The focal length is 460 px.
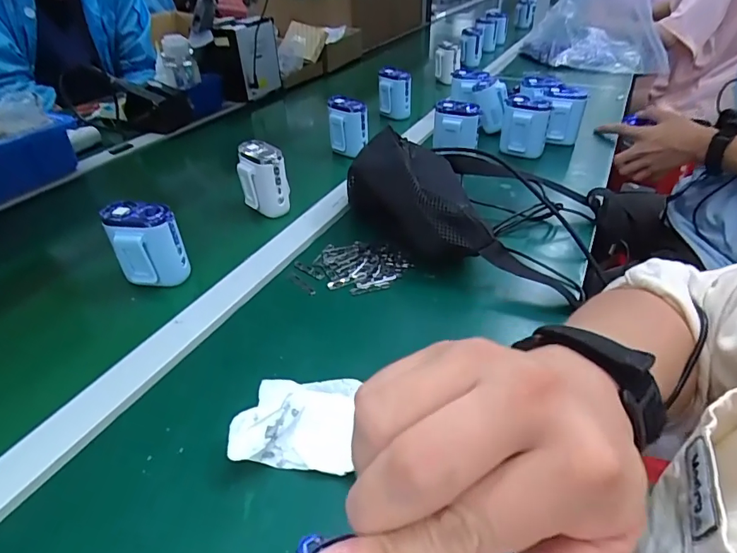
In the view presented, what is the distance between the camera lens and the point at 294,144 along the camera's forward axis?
3.629 ft

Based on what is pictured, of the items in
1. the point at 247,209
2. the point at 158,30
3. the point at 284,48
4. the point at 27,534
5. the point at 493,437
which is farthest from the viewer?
the point at 158,30

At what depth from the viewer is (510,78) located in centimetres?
110.1

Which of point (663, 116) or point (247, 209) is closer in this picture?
point (247, 209)

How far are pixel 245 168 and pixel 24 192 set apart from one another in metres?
0.43

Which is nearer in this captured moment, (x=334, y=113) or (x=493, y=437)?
(x=493, y=437)

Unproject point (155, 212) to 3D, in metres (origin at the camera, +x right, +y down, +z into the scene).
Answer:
(-0.212, -0.064, 0.454)

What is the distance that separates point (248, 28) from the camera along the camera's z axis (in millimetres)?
945

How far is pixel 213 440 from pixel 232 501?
5.3 cm

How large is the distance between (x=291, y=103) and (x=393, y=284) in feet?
2.65

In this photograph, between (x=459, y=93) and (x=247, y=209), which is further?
(x=459, y=93)

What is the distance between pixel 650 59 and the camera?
3.609 feet

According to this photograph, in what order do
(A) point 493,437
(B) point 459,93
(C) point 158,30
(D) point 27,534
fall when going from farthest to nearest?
(C) point 158,30 > (B) point 459,93 > (D) point 27,534 > (A) point 493,437

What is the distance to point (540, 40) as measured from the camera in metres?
1.19

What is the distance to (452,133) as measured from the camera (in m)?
0.69

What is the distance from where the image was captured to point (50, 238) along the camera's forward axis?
775mm

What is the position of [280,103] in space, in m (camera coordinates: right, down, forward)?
(-0.215, -0.422, 1.114)

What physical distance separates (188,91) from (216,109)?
9.5 centimetres

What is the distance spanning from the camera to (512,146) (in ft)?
2.33

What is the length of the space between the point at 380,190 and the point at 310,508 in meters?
0.33

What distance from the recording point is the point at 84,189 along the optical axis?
74.3 centimetres

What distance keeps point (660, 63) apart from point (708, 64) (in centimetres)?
43.8

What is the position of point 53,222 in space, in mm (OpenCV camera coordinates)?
(-527, -90, 764)
